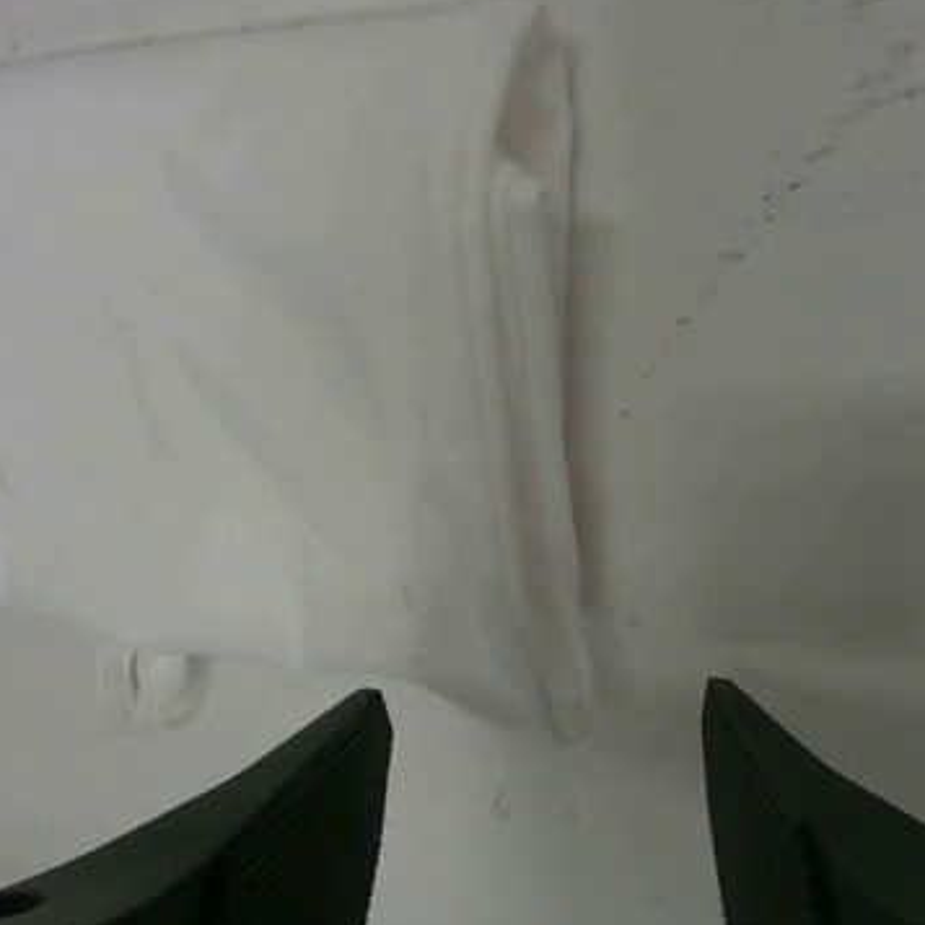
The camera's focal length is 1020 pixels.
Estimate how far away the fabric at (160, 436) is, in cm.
20.7
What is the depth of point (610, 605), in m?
0.168
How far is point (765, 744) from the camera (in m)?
0.118
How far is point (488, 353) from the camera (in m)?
0.159
